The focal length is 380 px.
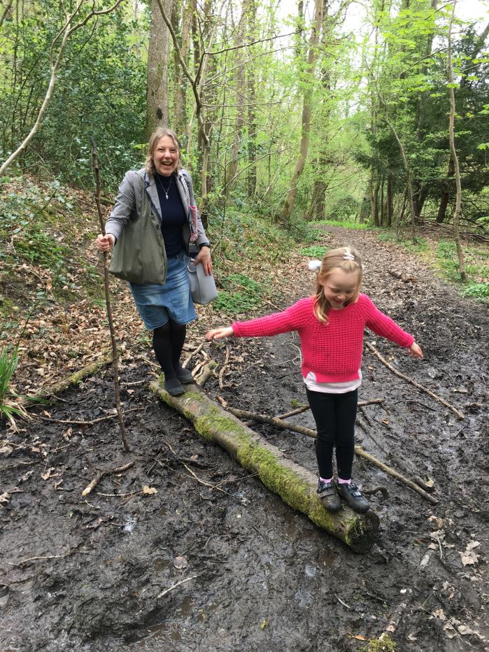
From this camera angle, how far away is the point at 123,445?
341cm

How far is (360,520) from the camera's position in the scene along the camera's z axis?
8.04 feet

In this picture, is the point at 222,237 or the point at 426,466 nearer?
the point at 426,466

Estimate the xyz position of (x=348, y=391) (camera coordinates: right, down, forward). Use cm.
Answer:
(68, 43, 251)

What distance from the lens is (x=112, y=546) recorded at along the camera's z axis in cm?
251

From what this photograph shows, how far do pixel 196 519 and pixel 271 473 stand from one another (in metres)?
0.64

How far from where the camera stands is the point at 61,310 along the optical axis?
524 centimetres

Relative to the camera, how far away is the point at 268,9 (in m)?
8.38

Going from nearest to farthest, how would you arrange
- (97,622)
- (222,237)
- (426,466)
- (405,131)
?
(97,622), (426,466), (222,237), (405,131)

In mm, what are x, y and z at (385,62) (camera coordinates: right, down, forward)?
(4602, -8578, 12469)

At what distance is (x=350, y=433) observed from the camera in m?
2.55

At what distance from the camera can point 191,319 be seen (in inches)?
143

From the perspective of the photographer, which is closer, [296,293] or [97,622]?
[97,622]

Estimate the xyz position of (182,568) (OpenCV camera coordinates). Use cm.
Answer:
(-38, 151, 239)

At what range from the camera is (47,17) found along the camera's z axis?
764 cm

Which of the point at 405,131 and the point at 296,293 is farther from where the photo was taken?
the point at 405,131

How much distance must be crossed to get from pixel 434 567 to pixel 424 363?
3350 millimetres

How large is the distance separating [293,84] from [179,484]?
13.9m

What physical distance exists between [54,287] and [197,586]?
15.0 feet

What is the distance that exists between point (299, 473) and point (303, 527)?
1.20 ft

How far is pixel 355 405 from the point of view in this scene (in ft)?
8.38

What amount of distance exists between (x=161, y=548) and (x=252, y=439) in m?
1.08

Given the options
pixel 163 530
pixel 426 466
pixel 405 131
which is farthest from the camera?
pixel 405 131
